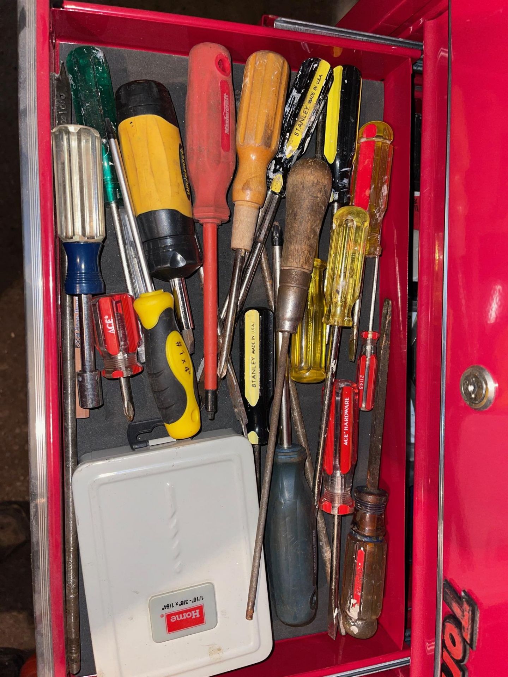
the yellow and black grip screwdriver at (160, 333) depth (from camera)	0.387 metres
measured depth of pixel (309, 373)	0.438 metres
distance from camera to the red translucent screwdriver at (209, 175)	0.397 metres
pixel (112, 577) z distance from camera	0.402 metres
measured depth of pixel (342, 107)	0.424 metres
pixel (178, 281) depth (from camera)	0.415 metres
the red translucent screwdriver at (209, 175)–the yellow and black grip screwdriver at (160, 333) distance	0.097 metres
